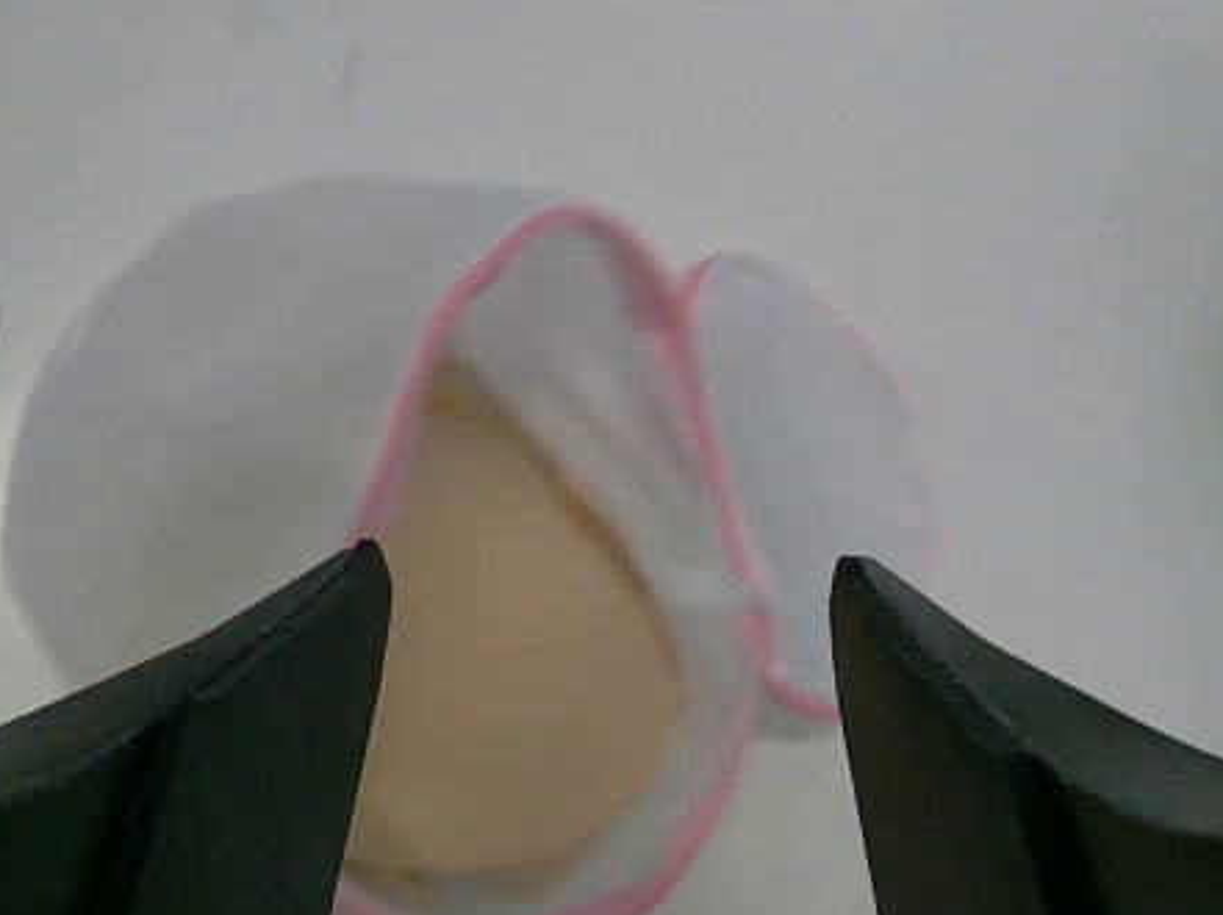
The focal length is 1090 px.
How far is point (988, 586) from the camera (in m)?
0.452
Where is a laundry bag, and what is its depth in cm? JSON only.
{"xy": [614, 464], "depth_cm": 30.2}
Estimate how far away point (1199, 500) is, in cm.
51.6
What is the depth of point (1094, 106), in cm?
54.5
